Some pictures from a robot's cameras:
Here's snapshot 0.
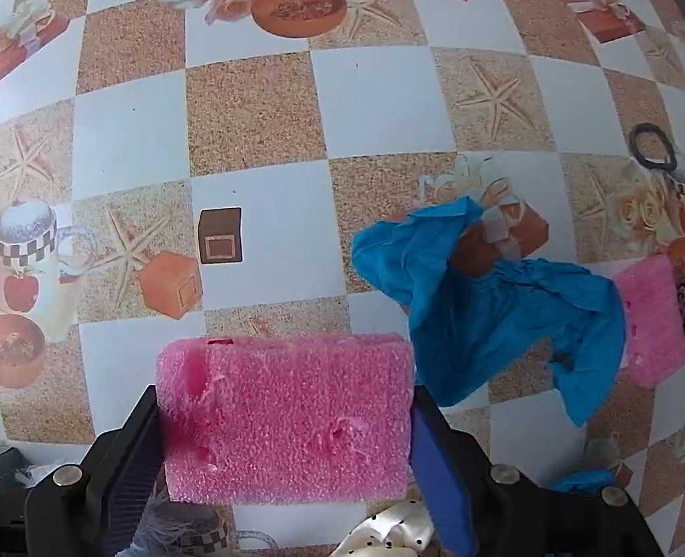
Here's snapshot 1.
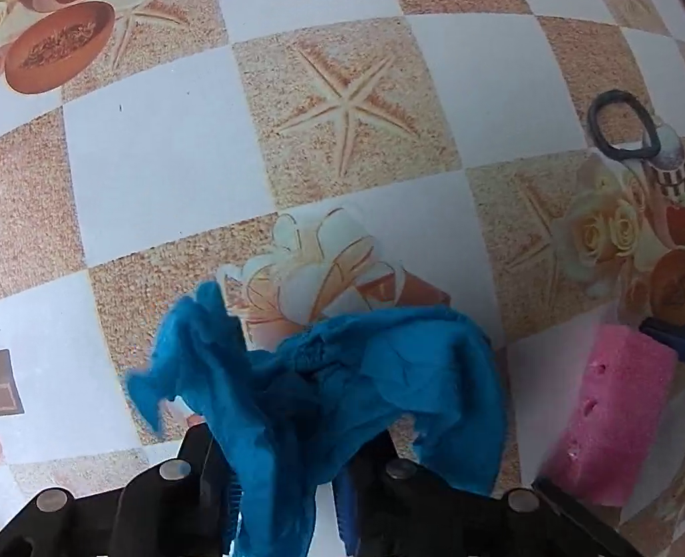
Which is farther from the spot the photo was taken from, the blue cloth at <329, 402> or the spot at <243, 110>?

the spot at <243, 110>

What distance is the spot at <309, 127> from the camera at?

12.7 centimeters

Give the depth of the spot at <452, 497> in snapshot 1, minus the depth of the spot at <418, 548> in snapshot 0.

-8.2 centimeters

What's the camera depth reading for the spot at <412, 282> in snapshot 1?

13.2 centimeters

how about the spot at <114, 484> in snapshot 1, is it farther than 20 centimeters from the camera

no

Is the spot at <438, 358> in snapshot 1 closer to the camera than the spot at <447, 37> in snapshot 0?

yes

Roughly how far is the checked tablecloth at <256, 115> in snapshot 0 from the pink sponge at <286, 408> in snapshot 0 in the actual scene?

14.4 centimeters

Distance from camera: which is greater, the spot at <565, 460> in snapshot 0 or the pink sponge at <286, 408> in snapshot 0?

the spot at <565, 460> in snapshot 0

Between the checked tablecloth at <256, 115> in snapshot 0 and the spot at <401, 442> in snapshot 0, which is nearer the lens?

the spot at <401, 442> in snapshot 0

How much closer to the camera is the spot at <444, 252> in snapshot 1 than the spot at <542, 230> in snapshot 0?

6.4 centimeters

